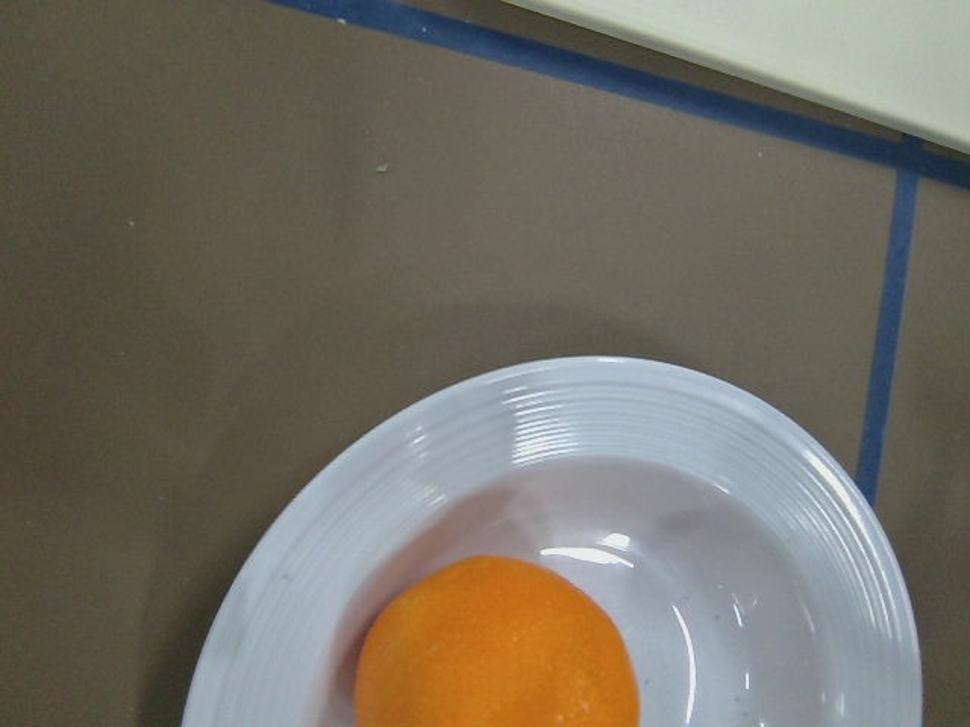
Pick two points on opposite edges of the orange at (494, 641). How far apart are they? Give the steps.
True size ≈ 7.0 cm
Opposite edges: (364, 641), (623, 641)
Apparent size = 623 − 364 = 259 px
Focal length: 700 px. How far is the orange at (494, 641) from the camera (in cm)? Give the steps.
Depth = focal length × true size / apparent size = 700 × 7.0 / 259 = 18.9 cm
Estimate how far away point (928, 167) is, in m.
0.26
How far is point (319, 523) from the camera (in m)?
0.18
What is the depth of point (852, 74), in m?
0.25
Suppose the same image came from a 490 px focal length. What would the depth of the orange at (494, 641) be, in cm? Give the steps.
Depth = focal length × true size / apparent size = 490 × 7.0 / 259 = 13.2 cm
